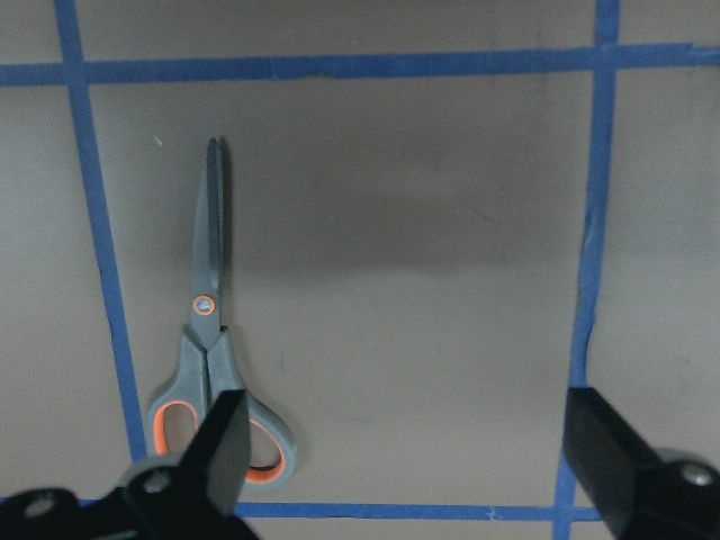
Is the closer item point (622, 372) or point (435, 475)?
point (622, 372)

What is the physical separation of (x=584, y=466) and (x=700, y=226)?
16.8 centimetres

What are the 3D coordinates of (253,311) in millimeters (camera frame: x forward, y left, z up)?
(263, 56, -21)

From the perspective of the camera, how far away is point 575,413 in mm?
133

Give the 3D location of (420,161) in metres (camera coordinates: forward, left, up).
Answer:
(0.241, -0.026, 0.050)

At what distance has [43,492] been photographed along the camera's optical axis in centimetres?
9.8

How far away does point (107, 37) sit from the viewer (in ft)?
0.767

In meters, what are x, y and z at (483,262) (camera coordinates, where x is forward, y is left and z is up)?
(0.252, -0.057, 0.003)

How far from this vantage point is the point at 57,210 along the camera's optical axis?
25.4cm

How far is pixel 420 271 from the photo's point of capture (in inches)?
10.00

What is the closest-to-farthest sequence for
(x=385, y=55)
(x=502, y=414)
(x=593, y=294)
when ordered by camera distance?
(x=385, y=55)
(x=593, y=294)
(x=502, y=414)

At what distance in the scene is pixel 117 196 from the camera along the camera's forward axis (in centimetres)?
25.0

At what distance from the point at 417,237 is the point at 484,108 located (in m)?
0.066

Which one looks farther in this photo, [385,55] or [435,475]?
[435,475]

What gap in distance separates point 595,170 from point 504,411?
13.0 centimetres

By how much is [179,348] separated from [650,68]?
0.261 meters

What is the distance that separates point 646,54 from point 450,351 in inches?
6.39

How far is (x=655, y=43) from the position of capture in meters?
0.226

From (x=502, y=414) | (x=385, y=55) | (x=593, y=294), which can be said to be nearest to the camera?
(x=385, y=55)

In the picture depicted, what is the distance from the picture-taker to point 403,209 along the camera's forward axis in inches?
9.71

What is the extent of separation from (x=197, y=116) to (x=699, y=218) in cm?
23.7

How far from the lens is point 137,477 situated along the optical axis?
102 millimetres
